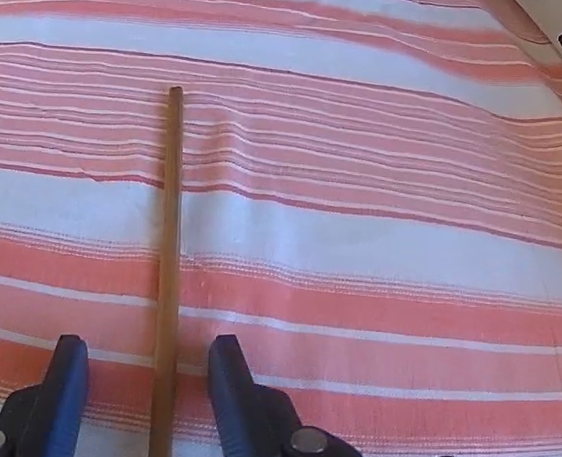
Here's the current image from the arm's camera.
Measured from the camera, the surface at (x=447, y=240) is 0.168 meters away.
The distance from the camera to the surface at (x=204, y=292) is 0.136 meters.
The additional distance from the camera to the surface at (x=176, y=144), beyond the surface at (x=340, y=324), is 0.031 meters.
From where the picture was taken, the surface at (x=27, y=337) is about 0.114 meters away.
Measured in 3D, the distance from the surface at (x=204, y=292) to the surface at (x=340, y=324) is 0.041 meters.
